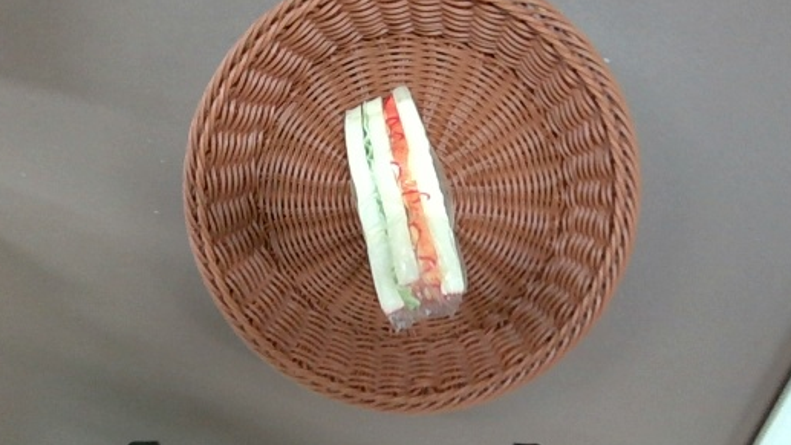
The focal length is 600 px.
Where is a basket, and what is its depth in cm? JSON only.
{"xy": [259, 286], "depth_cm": 42.8}
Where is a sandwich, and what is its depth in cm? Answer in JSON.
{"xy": [404, 211], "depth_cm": 33.7}
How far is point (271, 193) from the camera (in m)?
0.43
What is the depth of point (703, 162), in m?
0.42
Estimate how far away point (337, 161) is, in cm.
41.7
